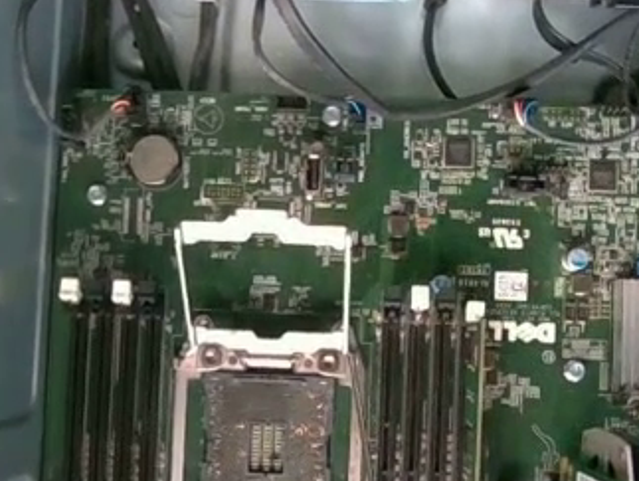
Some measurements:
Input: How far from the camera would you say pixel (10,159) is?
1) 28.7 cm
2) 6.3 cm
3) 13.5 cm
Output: 1
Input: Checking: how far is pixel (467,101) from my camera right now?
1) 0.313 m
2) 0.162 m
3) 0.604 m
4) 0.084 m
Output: 1
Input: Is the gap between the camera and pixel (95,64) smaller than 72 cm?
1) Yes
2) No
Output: 1
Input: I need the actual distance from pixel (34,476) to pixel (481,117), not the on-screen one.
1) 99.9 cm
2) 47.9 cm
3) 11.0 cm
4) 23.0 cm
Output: 4
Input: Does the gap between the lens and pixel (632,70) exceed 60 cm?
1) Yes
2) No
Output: 2
